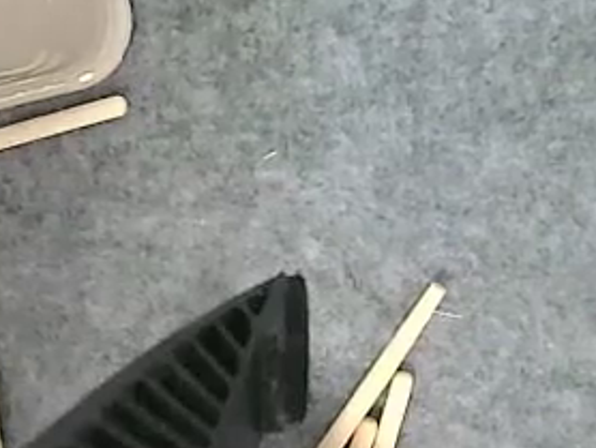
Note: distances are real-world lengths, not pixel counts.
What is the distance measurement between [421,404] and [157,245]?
82 mm

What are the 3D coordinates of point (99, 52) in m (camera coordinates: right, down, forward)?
(-0.051, -0.044, 0.251)

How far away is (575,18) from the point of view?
23.4 centimetres

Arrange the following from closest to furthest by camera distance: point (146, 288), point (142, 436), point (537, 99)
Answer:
point (142, 436), point (537, 99), point (146, 288)

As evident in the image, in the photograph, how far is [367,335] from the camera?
0.840 ft

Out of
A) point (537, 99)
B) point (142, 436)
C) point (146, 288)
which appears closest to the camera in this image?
point (142, 436)

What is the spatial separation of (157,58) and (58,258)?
6.1 centimetres

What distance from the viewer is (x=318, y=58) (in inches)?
9.75

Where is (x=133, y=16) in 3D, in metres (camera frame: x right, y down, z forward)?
(-0.043, -0.055, 0.255)

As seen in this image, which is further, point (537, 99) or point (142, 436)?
point (537, 99)

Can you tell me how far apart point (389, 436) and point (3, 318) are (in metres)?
0.109

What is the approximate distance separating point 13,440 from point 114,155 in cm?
8.4

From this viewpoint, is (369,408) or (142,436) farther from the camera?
(369,408)

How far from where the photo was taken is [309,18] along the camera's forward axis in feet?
0.809

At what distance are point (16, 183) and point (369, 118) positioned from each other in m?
0.097

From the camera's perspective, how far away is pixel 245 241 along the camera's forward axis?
259 millimetres

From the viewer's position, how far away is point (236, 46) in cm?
25.1

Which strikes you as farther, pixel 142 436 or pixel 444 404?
pixel 444 404

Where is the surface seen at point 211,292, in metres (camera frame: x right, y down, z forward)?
(-0.023, 0.018, 0.263)

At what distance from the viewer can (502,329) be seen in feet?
0.819

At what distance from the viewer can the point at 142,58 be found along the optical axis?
257 mm

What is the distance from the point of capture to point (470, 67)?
241mm
